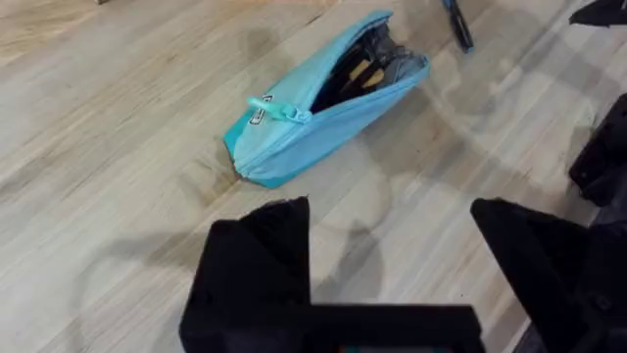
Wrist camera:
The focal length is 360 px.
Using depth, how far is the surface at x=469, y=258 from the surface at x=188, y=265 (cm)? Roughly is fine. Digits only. 32
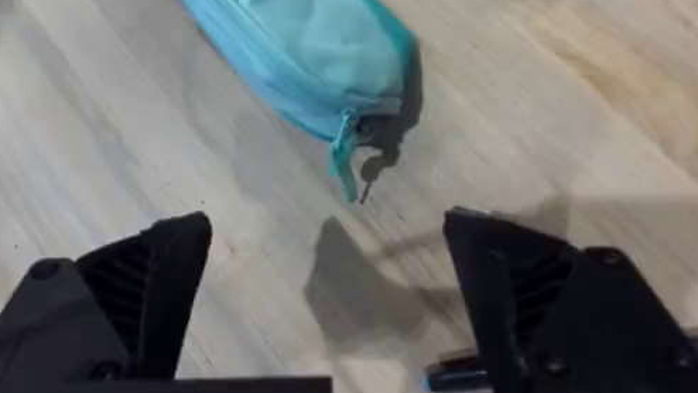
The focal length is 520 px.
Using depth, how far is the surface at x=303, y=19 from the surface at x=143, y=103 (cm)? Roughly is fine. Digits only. 17
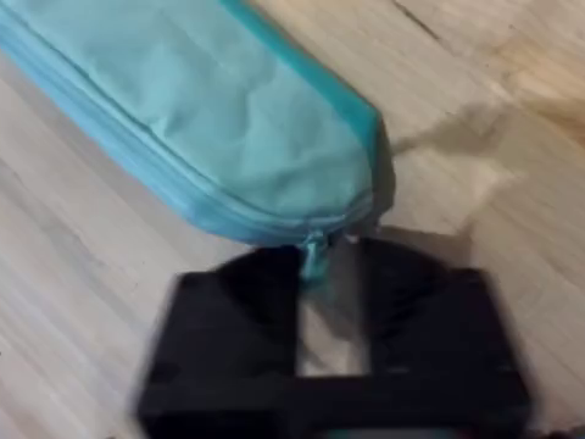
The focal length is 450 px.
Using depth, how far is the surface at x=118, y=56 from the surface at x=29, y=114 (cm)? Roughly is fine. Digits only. 15
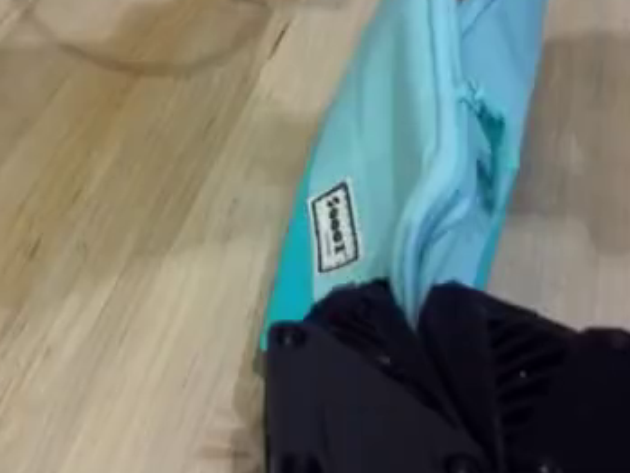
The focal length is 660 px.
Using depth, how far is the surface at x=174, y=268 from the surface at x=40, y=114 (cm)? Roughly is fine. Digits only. 11
